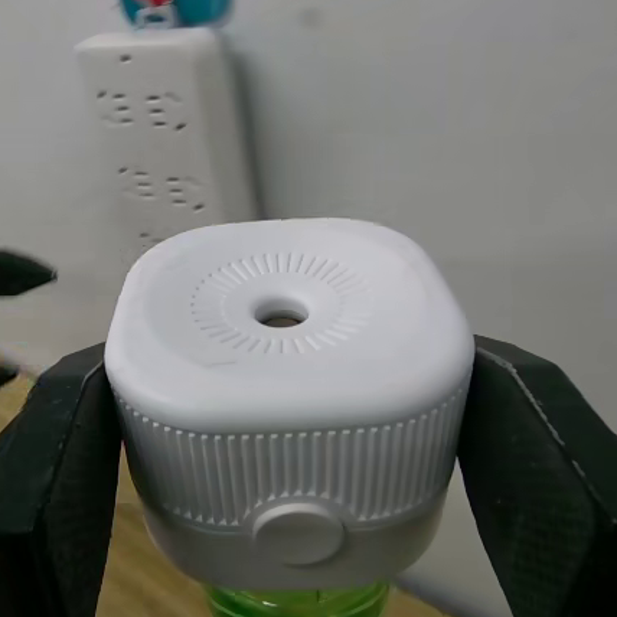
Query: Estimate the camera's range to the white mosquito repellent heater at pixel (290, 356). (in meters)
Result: Maybe 0.077m.
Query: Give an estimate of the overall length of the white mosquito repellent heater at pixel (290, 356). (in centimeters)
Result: 6.7cm end to end.
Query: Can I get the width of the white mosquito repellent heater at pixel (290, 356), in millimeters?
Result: It measures about 47mm.
